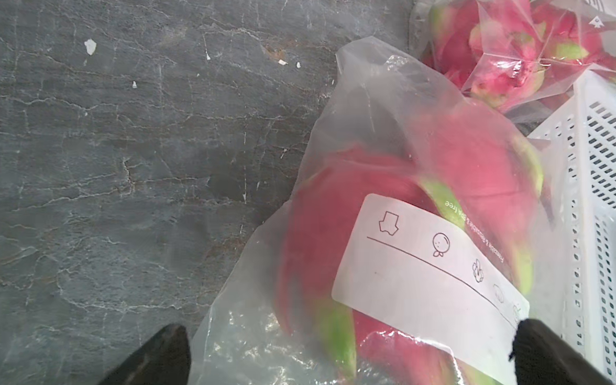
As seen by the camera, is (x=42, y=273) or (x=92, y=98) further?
(x=92, y=98)

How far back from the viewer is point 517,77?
254mm

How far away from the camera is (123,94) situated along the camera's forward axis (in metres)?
0.239

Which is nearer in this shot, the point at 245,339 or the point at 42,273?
the point at 42,273

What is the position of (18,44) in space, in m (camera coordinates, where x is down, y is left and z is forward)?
(-0.084, 0.170, 0.224)

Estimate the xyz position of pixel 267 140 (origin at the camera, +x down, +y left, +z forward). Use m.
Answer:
(-0.038, 0.029, 0.269)

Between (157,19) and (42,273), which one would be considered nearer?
(42,273)

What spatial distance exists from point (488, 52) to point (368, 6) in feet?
0.487

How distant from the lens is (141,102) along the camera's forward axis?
0.242m

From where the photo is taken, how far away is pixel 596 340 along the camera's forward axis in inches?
8.31

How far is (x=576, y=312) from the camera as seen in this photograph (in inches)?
8.91

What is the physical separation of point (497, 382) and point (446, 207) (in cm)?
8.2

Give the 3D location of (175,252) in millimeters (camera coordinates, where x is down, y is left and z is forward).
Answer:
(32, 78, 231)

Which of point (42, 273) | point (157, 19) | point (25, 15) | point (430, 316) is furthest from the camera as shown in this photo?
point (157, 19)

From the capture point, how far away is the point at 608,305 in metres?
0.386

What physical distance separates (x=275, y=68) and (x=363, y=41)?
10.1 centimetres

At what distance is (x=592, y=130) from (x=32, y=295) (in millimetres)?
465

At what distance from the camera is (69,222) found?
21.6 cm

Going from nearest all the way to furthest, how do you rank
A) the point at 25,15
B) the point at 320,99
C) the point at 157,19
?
the point at 25,15
the point at 157,19
the point at 320,99

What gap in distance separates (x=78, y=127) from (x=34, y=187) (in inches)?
1.49

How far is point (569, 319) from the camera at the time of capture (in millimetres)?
231

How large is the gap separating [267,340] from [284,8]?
0.248m

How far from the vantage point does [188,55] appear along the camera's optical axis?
10.28 inches
